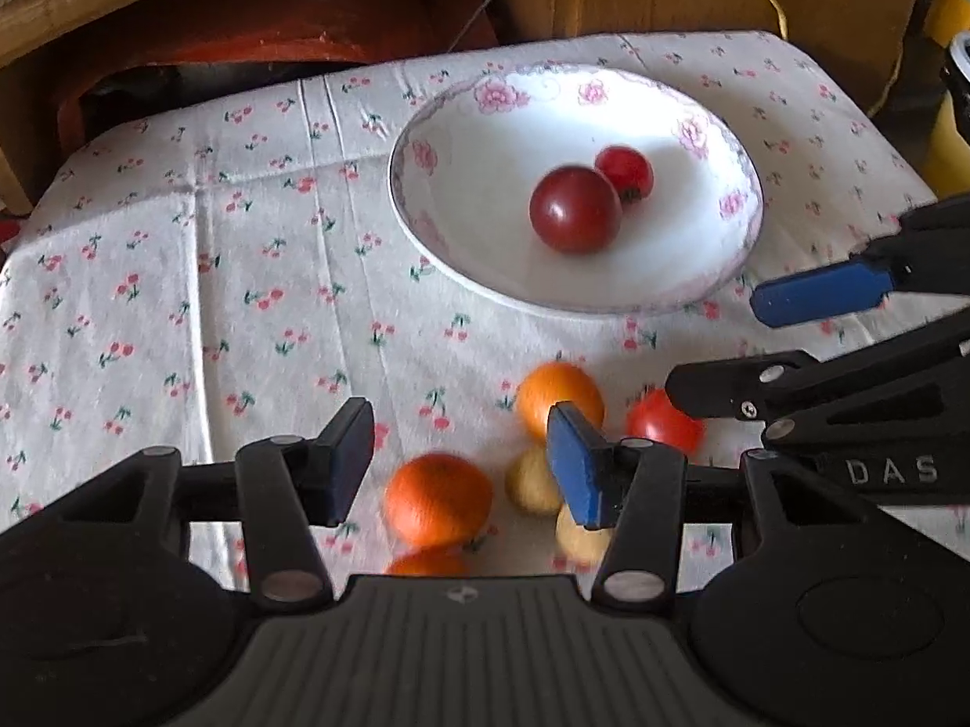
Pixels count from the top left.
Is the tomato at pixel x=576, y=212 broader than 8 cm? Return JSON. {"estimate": false}
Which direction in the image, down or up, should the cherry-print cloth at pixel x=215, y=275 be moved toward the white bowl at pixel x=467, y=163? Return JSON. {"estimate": "up"}
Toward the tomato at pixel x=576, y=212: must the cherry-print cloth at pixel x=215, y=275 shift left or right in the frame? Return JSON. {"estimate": "right"}
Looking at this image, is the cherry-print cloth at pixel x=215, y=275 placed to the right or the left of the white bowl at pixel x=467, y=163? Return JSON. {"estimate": "left"}
